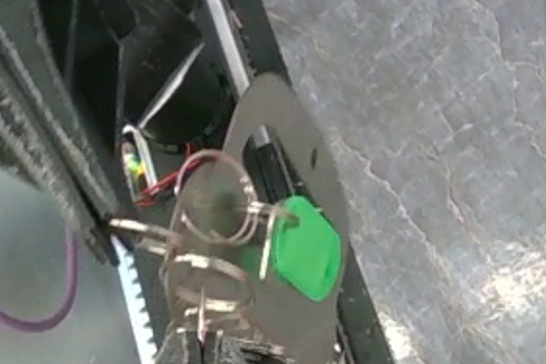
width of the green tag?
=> 0.018 meters
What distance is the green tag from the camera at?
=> 0.210 meters
